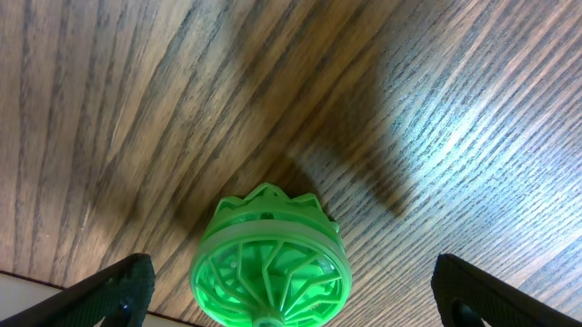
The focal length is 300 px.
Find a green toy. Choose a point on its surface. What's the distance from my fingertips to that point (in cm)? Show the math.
Where the fingertips would meet: pixel (287, 270), depth ≈ 9.5 cm
Green toy: pixel (271, 272), depth ≈ 8.7 cm
Forward = object depth − fingertip depth = 8.7 − 9.5 = -0.8 cm
Right of the fingertips ≈ -0.5 cm
Down from the fingertips ≈ -0.2 cm
Distance = √(forward² + right² + down²) = √((-0.8)² + (-0.5)² + (-0.2)²) = 1.0 cm
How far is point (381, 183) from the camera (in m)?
0.102
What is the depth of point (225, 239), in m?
0.084
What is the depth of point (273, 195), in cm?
9.7
